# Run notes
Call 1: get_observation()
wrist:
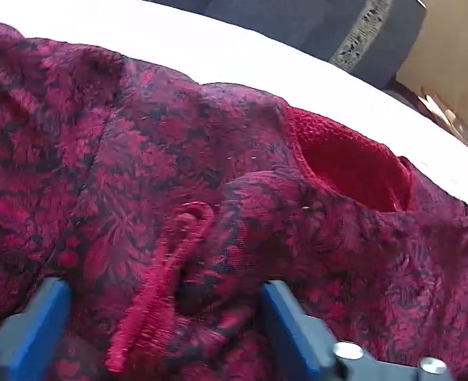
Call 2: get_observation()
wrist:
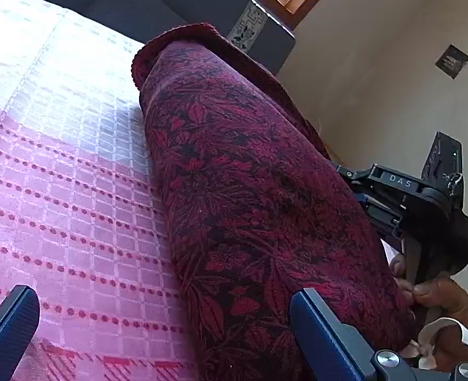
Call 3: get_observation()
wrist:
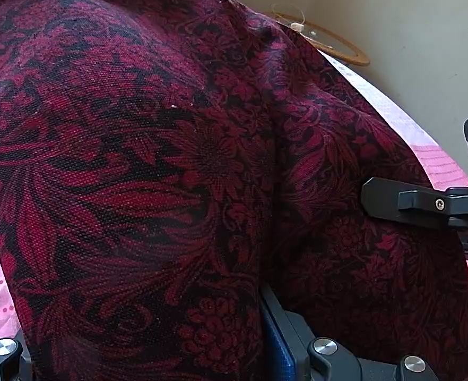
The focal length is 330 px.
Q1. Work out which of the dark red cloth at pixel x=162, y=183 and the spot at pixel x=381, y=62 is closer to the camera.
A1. The dark red cloth at pixel x=162, y=183.

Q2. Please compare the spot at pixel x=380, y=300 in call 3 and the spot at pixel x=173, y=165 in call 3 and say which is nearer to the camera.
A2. The spot at pixel x=173, y=165 in call 3.

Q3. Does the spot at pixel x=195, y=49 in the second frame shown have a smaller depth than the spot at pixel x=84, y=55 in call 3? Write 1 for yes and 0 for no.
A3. 0

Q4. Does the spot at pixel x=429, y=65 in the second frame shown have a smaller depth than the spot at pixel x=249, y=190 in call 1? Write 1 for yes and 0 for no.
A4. 0

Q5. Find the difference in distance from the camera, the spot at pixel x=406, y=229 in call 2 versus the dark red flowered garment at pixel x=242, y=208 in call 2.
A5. Approx. 11.3 cm.

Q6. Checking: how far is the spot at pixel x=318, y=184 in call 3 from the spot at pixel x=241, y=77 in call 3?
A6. Approx. 5.3 cm.

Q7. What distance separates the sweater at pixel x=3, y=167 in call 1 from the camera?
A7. Approx. 10.6 cm.

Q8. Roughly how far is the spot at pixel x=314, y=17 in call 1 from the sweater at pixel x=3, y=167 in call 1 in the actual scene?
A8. Approx. 110.4 cm.

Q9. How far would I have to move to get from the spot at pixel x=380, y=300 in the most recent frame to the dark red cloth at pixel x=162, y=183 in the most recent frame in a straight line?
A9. Approx. 11.4 cm.

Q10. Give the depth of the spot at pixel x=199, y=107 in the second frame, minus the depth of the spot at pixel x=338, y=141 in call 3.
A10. 5.2 cm.

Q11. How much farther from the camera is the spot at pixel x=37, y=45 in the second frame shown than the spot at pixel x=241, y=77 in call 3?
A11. 11.3 cm.

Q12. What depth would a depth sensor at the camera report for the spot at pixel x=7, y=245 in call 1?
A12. Approx. 9.5 cm.

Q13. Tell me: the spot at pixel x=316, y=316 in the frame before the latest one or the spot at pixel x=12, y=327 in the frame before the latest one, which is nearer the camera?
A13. The spot at pixel x=12, y=327 in the frame before the latest one.

